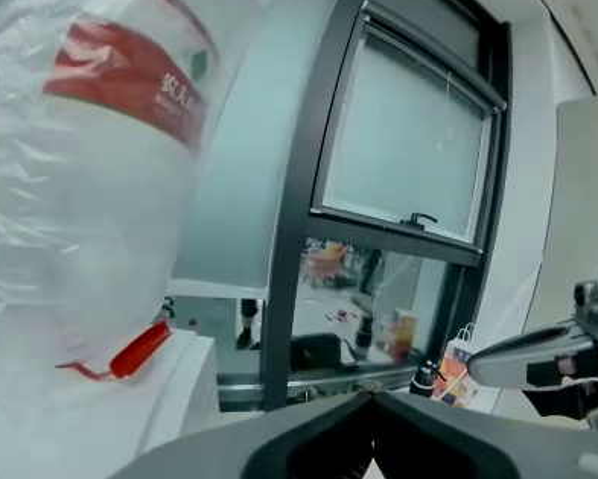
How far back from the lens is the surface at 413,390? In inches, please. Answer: It's roughly 25.7 inches from the lens.
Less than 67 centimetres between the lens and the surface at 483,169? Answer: No.
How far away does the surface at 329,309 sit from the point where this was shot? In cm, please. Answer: Maybe 98.2 centimetres.
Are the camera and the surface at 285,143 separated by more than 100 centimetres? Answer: No.
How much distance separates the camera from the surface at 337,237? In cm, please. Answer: That's 73.4 centimetres.
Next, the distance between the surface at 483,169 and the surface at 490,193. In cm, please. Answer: approx 13.6 centimetres
